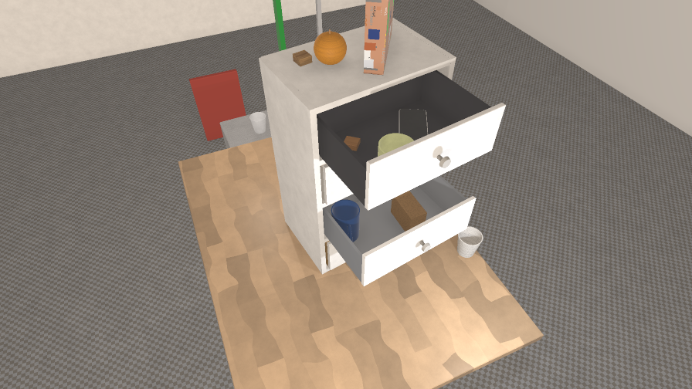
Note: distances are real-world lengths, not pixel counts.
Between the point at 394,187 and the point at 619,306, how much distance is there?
1.97 metres

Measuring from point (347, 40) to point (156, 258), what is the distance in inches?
74.31

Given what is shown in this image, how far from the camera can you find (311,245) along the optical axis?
53.68 inches

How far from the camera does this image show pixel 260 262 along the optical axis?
1.43m

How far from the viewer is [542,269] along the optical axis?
242.2 centimetres

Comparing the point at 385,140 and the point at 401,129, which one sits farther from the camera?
the point at 401,129

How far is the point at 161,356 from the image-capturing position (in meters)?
2.09

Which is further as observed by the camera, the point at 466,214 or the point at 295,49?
the point at 466,214

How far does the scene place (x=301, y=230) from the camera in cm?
139.9

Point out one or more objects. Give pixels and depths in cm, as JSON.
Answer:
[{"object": "mug", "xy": [347, 213], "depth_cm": 128.1}, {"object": "cup", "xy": [469, 238], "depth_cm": 144.9}, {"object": "block", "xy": [302, 58], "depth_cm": 105.0}, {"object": "phone", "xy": [412, 123], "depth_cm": 113.7}]

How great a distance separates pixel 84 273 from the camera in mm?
2414

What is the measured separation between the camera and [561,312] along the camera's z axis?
7.358ft

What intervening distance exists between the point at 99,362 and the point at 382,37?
6.663 ft

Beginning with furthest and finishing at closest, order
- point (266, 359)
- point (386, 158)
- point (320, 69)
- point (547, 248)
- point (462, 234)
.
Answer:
point (547, 248), point (462, 234), point (266, 359), point (320, 69), point (386, 158)

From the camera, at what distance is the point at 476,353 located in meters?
1.21

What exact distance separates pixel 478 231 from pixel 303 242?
0.58m

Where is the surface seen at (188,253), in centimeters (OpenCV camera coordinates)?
(-91.1, 34.1, 250.6)

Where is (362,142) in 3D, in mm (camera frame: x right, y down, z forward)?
(42, -132, 1096)
